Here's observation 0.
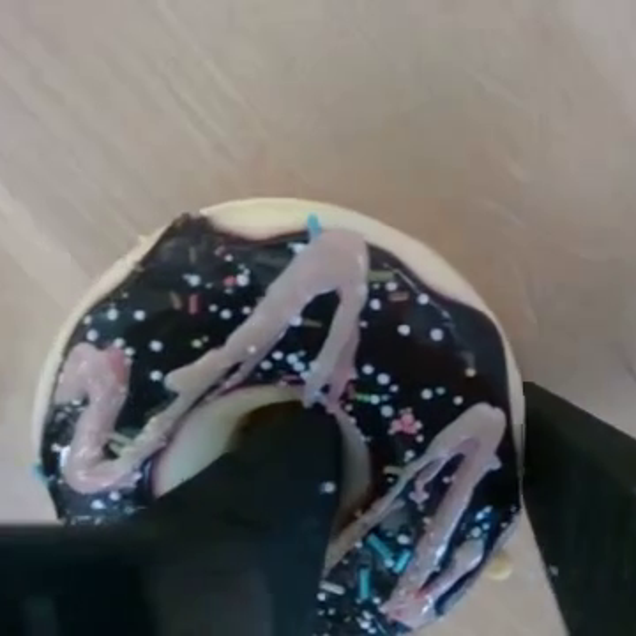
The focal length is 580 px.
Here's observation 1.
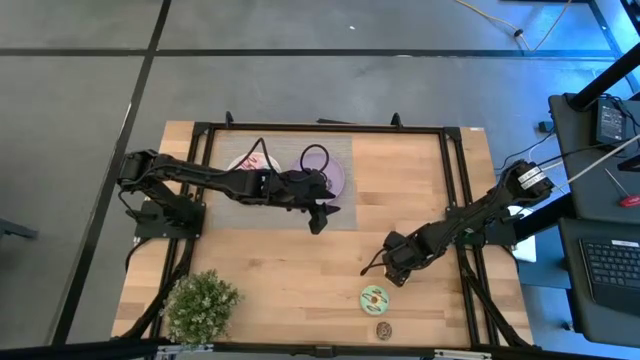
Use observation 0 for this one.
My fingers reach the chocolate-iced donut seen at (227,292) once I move 1.2 inches left, 1.3 inches up and 1.0 inches back.
